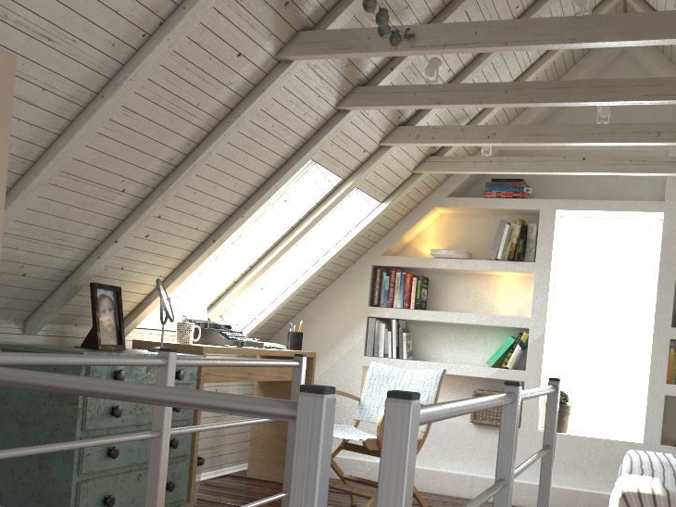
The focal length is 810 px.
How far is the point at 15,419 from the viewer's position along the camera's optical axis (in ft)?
9.56

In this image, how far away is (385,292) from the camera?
525 cm

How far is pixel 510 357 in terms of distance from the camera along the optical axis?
193 inches

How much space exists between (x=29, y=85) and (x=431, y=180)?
297 centimetres

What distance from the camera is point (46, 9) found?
225cm

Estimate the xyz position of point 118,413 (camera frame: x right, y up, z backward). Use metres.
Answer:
(-0.81, -0.59, -2.97)

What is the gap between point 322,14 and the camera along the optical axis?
3.03m

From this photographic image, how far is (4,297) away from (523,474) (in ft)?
10.2

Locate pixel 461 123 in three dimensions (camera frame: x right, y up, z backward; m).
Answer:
(0.68, 0.71, -4.61)

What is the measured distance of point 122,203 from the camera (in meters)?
3.15

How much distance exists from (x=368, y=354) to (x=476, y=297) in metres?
0.79

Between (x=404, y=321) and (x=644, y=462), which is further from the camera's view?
(x=404, y=321)

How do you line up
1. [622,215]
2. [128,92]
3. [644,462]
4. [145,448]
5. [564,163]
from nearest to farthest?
[128,92], [145,448], [644,462], [564,163], [622,215]

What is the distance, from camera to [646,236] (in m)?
4.97

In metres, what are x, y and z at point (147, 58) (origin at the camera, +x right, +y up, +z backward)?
(-0.58, 0.58, -2.57)

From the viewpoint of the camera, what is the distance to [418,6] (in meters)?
3.38

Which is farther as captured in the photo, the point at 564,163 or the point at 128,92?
the point at 564,163

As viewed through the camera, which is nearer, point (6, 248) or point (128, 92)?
point (128, 92)

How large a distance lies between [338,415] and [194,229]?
205 cm

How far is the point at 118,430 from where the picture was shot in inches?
120

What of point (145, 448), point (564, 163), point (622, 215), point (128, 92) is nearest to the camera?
point (128, 92)

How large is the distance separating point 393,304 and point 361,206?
0.75m

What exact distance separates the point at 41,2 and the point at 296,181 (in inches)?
85.3
